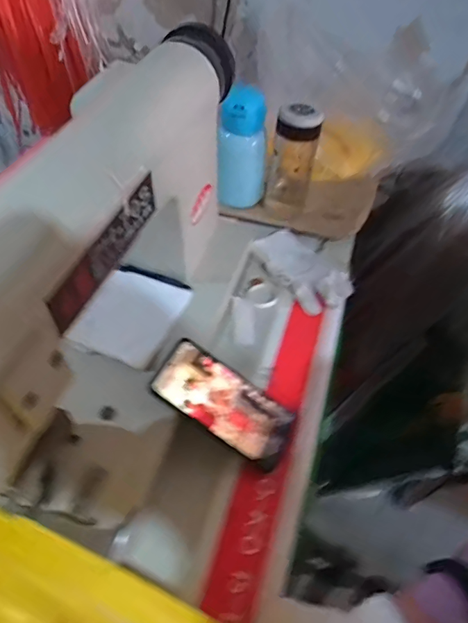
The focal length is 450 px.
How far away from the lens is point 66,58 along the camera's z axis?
3.072 feet

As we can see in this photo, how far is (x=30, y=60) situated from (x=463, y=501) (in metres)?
1.350

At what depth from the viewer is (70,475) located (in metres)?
0.435

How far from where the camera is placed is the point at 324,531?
1.138m

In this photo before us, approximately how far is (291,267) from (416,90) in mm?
432

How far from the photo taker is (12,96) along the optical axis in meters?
0.986

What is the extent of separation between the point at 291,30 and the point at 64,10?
439 millimetres

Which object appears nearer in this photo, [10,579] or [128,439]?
[10,579]

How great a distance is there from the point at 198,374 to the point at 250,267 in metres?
0.246

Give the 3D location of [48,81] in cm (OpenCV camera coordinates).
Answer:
(-39.5, -48.9, 96.4)

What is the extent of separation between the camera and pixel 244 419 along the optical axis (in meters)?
0.506

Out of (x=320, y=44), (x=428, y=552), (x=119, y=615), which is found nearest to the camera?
(x=119, y=615)

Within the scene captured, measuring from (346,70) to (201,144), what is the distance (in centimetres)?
43.7

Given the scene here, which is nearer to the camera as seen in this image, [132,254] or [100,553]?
[100,553]

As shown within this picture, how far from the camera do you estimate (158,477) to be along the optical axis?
0.467 meters

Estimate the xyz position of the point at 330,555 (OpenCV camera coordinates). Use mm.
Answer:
(239, 602, 1119)

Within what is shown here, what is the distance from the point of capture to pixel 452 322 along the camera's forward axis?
84.7 cm

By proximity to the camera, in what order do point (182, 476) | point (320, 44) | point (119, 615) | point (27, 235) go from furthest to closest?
point (320, 44) > point (182, 476) > point (119, 615) > point (27, 235)

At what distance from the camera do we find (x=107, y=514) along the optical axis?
0.424m

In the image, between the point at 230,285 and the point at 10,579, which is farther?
the point at 230,285

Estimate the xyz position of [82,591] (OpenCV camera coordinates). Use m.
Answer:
(-0.127, 0.236, 0.381)

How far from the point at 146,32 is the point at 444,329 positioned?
864 millimetres

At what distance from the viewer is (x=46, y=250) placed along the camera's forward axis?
11.71 inches
